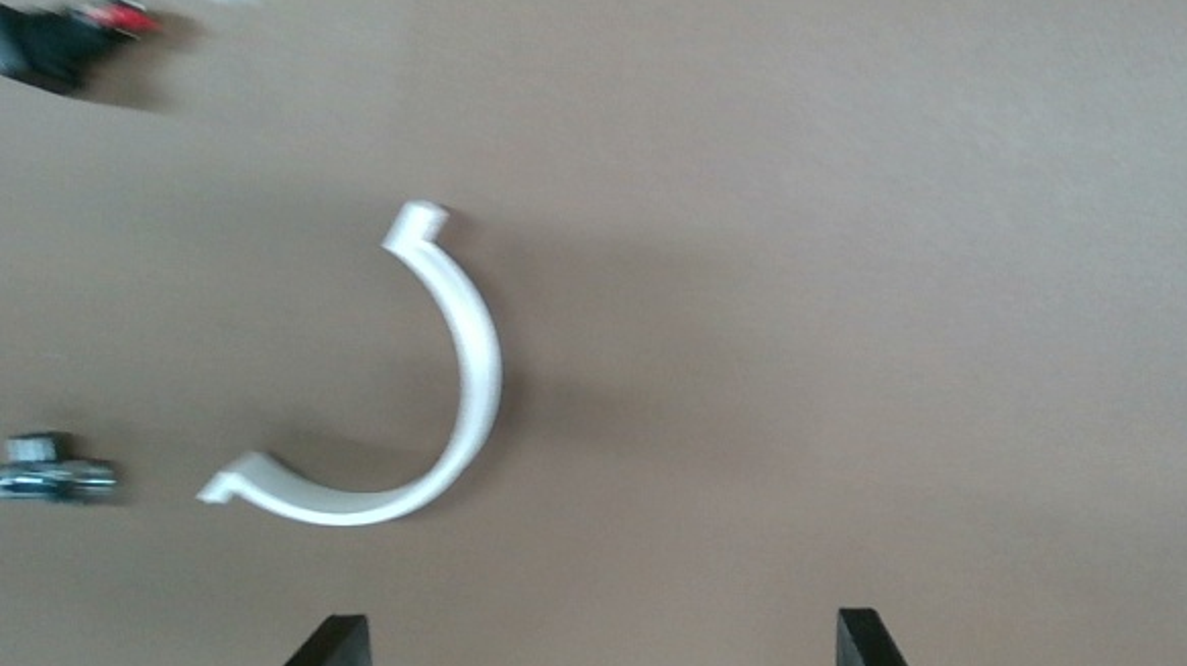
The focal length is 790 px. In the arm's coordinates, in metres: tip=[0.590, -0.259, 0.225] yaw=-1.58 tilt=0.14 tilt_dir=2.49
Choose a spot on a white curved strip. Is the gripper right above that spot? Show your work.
White curved strip: at (259, 479)
Going straight down, the gripper lands at: (676, 362)
Error right in the image ≈ -0.214 m
Error up in the image ≈ -0.057 m
Image right, in the arm's axes = (cos(yaw), sin(yaw)) = (cos(-1.58), sin(-1.58)) = (-0.009, -1.000)
Image up, in the arm's axes = (-sin(yaw), cos(yaw)) = (1.000, -0.009)
Move = error right × image right + error up × image up = -0.214 × (-0.009, -1.000) + (-0.057) × (1.000, -0.009) = (-0.055, 0.215) m
Goal = tip + move = (0.590, -0.259) + (-0.055, 0.215) = (0.535, -0.044) m
Length of the move = √((-0.055)² + 0.215²) = 0.222 m
Lined up (within 0.02 m)? 0.222 ≥ 0.02, so no
